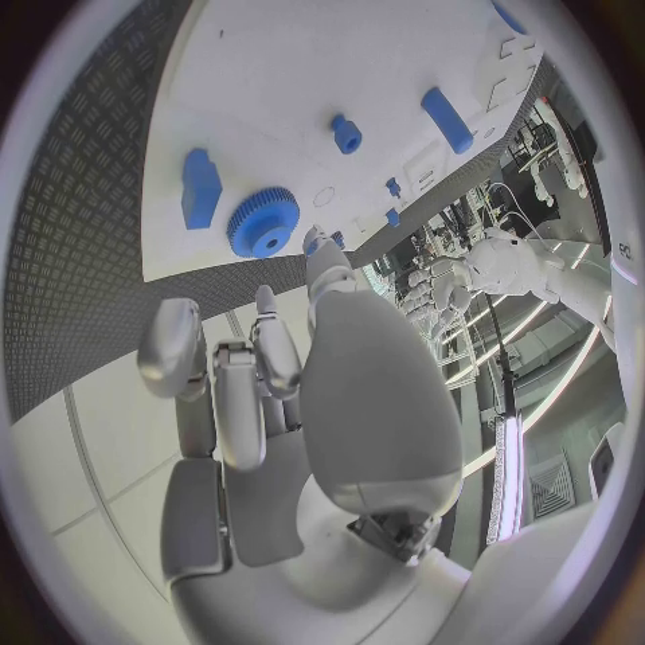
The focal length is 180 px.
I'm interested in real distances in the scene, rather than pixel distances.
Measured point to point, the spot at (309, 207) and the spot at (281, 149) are 76 mm apart.
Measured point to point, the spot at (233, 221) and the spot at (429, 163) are 225 mm apart.
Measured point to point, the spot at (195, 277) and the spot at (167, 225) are 76 mm apart.
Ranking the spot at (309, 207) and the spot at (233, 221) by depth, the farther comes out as the spot at (309, 207).
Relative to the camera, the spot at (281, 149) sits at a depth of 86 mm.
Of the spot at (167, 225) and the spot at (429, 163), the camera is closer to the spot at (167, 225).
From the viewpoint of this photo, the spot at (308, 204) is 155 mm away.
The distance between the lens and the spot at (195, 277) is 151 mm.
